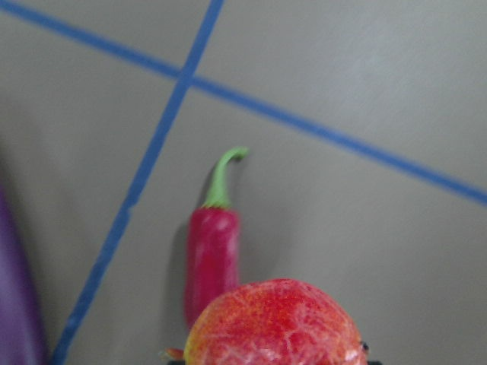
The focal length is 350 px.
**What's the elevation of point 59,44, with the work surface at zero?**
roughly 0.0 inches

